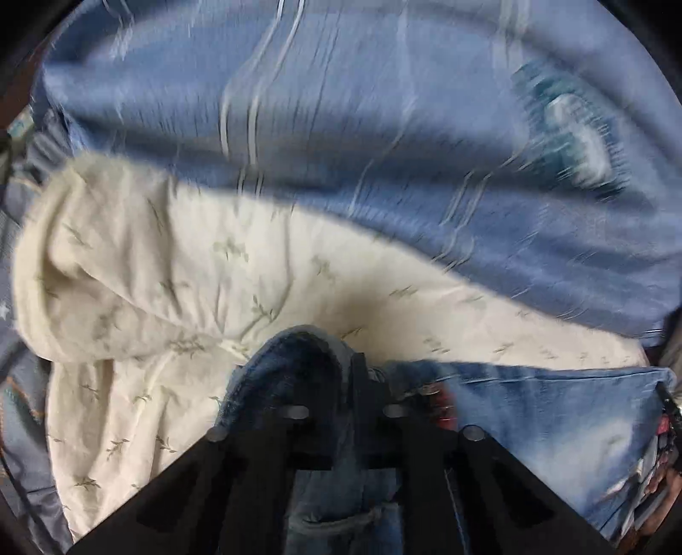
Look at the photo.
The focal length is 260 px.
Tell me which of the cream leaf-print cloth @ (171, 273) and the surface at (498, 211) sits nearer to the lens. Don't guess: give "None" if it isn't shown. the cream leaf-print cloth @ (171, 273)
